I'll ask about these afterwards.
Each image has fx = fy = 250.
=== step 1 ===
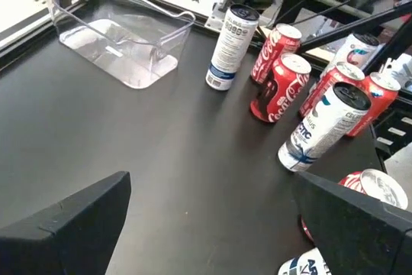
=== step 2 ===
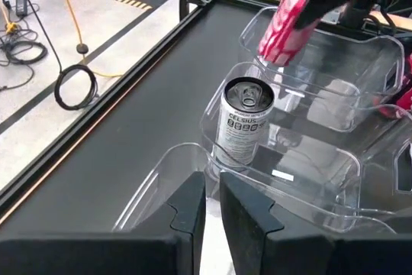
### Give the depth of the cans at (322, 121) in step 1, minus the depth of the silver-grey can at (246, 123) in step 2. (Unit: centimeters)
8.3 cm

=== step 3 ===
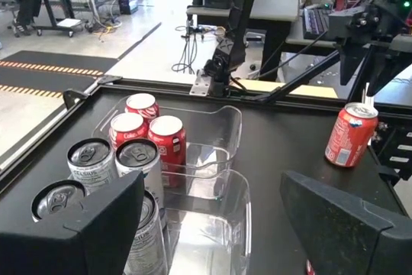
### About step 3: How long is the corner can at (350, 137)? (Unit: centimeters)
13.4 cm

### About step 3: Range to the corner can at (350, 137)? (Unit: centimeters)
47.3 cm

